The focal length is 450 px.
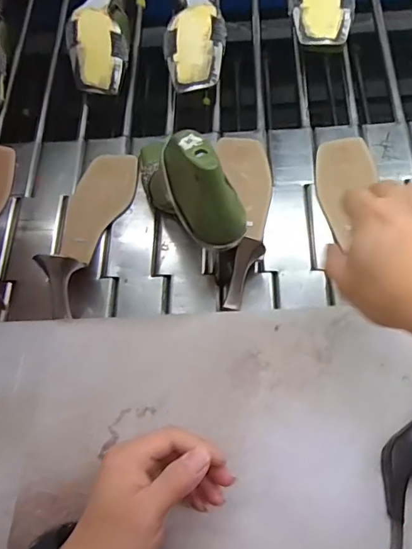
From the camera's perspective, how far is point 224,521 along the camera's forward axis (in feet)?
1.214

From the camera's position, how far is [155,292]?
21.15 inches

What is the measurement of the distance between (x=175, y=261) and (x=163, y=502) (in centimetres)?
31.4

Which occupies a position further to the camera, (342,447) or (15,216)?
(15,216)

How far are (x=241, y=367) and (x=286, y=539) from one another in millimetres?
155

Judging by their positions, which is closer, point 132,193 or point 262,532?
point 262,532

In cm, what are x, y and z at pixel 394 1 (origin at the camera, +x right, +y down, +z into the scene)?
(31.2, -44.6, 78.1)

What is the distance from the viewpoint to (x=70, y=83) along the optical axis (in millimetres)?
706

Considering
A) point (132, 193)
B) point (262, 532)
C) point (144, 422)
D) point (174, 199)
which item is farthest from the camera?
point (132, 193)

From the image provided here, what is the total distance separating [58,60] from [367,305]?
0.628 meters

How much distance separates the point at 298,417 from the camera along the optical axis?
40.3 centimetres

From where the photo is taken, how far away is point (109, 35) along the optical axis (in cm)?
66.4

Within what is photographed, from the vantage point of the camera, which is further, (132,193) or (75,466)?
(132,193)

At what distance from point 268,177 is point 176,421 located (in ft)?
1.131

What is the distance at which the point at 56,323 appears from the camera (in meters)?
0.472

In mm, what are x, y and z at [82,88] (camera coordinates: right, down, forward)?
(-178, -266, 690)

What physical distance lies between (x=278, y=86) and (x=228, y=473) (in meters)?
0.866

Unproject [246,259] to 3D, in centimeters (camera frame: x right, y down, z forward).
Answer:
(4.5, -1.5, 50.1)

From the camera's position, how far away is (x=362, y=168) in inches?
23.26

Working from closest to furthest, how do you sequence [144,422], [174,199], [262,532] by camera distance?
[262,532]
[144,422]
[174,199]

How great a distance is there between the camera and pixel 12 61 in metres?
0.747

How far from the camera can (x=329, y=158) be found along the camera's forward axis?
604mm

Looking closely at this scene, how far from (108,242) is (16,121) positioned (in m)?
0.529
